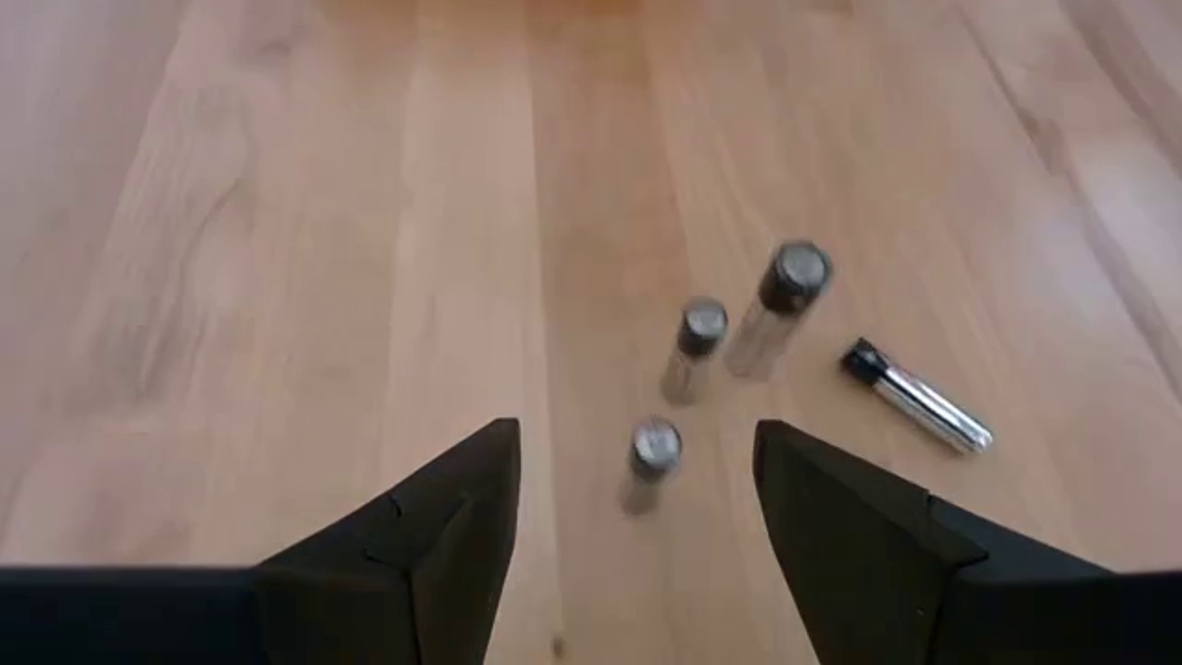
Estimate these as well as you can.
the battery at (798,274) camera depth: 0.138 meters.
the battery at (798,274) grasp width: 0.012 meters.
